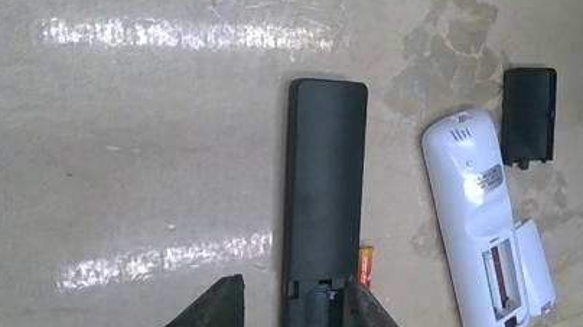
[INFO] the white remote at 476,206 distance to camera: 30cm
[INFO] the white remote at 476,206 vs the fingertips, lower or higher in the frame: higher
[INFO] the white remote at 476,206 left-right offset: 9cm to the right
